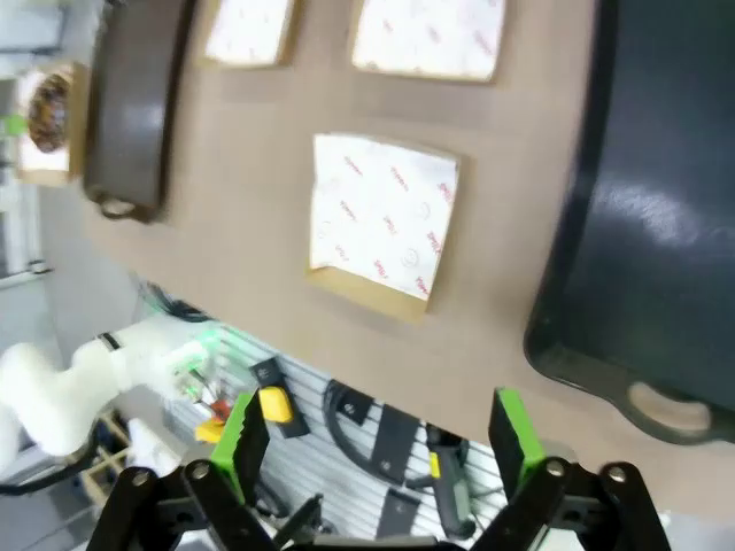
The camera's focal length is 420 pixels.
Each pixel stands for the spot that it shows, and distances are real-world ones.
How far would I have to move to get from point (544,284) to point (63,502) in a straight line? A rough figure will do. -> 4.3 m.
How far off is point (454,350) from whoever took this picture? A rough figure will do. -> 0.4 m.
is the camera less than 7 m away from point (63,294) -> Yes.
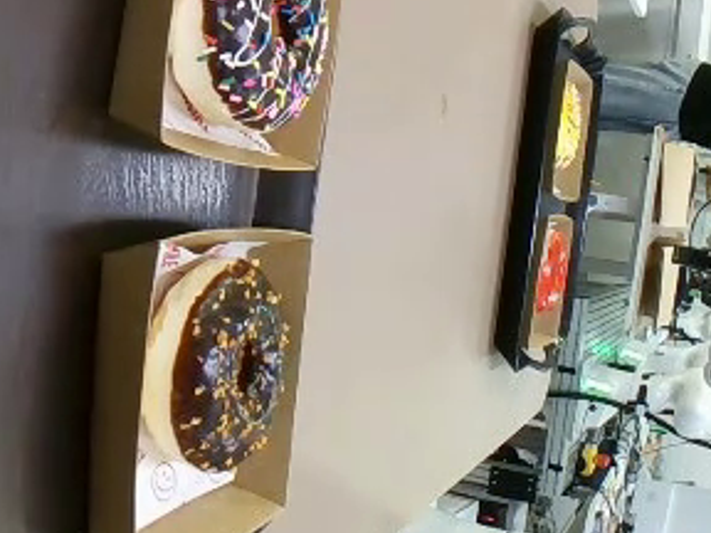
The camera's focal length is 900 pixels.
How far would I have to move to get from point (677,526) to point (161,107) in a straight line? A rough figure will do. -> 2.4 m.
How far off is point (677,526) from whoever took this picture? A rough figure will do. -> 2.4 m.
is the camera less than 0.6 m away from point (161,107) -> Yes.
